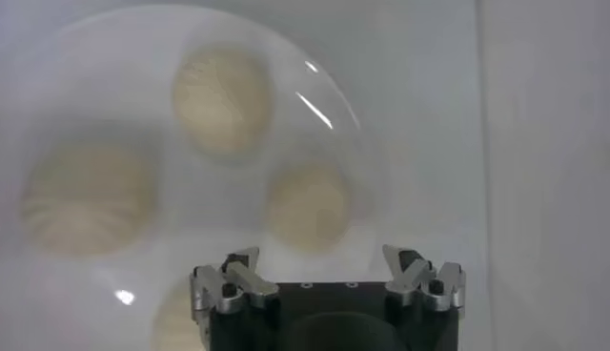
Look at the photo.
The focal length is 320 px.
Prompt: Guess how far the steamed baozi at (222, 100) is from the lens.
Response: Approximately 10.6 in

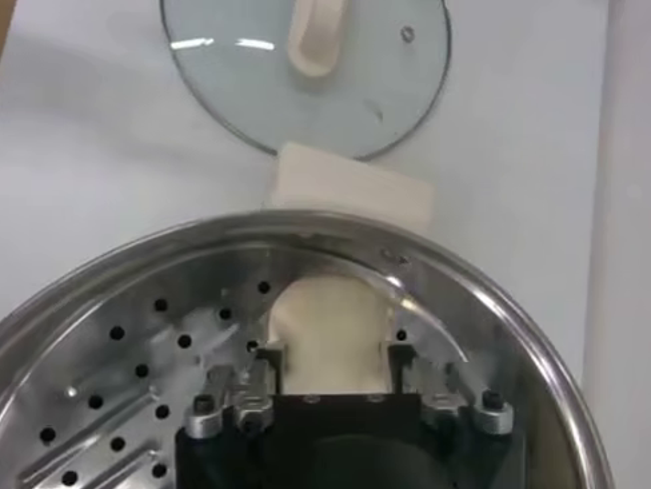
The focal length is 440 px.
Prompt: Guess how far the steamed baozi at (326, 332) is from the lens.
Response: Approximately 9.4 in

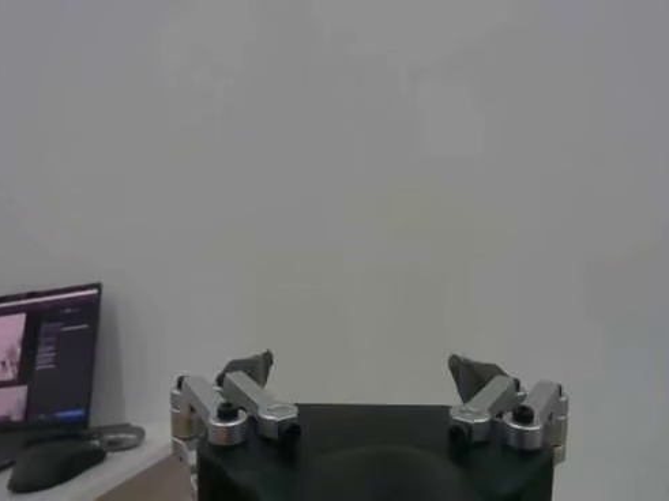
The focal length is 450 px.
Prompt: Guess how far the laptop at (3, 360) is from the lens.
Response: Approximately 30.8 in

